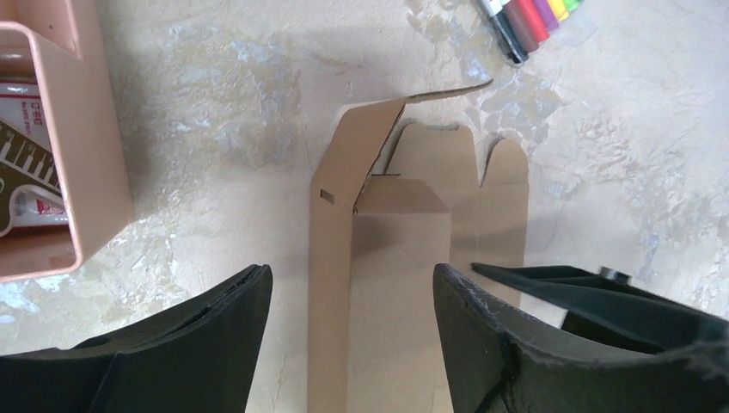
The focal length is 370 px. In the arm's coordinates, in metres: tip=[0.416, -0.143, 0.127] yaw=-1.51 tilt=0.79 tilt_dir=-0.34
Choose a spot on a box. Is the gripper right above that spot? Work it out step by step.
Box: pixel (52, 46)
Going straight down, the gripper lands at: (297, 229)
Error right in the image ≈ -0.101 m
Error up in the image ≈ 0.084 m
Image right, in the arm's axes = (cos(yaw), sin(yaw)) = (cos(-1.51), sin(-1.51)) = (0.061, -0.998)
Image up, in the arm's axes = (-sin(yaw), cos(yaw)) = (0.998, 0.061)
Move = error right × image right + error up × image up = -0.101 × (0.061, -0.998) + 0.084 × (0.998, 0.061) = (0.078, 0.106) m
New position = tip + move = (0.416, -0.143) + (0.078, 0.106) = (0.494, -0.037) m
Distance to move = √(0.078² + 0.106²) = 0.132 m
Lined up (within 0.02 m)? 0.132 ≥ 0.02, so no
